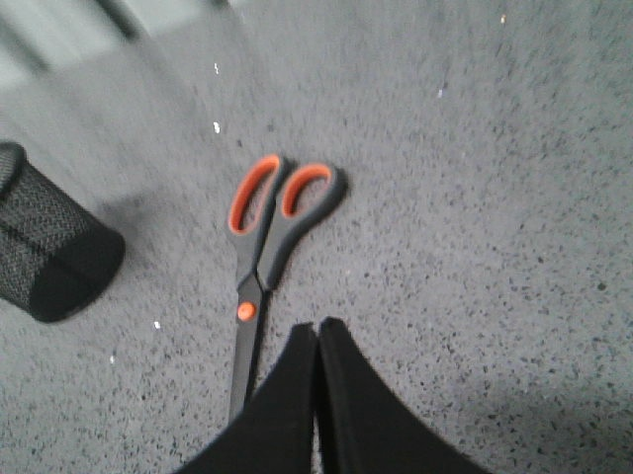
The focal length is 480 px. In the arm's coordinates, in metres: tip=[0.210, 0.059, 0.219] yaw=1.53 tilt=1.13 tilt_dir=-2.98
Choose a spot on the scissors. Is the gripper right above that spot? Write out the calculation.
Scissors: pixel (266, 252)
Where the gripper would land: (435, 470)
Error right in the picture: about -0.073 m
Error up in the picture: about 0.125 m
Picture right, in the arm's axes = (cos(yaw), sin(yaw)) = (cos(1.53), sin(1.53)) = (0.041, 0.999)
Picture up, in the arm's axes = (-sin(yaw), cos(yaw)) = (-0.999, 0.041)
Move = error right * picture right + error up * picture up = -0.073 * (0.041, 0.999) + 0.125 * (-0.999, 0.041) = (-0.128, -0.068) m
New position = tip + move = (0.210, 0.059) + (-0.128, -0.068) = (0.082, -0.009) m
Length of the move = sqrt((-0.128)^2 + (-0.068)^2) = 0.145 m
Lined up (within 0.02 m)? 0.145 >= 0.02, so no
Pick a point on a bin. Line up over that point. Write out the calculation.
Bin: pixel (45, 248)
Where the gripper would land: (435, 470)
Error right in the picture: about -0.213 m
Error up in the picture: about 0.149 m
Picture right, in the arm's axes = (cos(yaw), sin(yaw)) = (cos(1.53), sin(1.53)) = (0.041, 0.999)
Picture up, in the arm's axes = (-sin(yaw), cos(yaw)) = (-0.999, 0.041)
Move = error right * picture right + error up * picture up = -0.213 * (0.041, 0.999) + 0.149 * (-0.999, 0.041) = (-0.158, -0.207) m
New position = tip + move = (0.210, 0.059) + (-0.158, -0.207) = (0.052, -0.148) m
Length of the move = sqrt((-0.158)^2 + (-0.207)^2) = 0.260 m
Already lined up (within 0.02 m)? 0.260 >= 0.02, so no
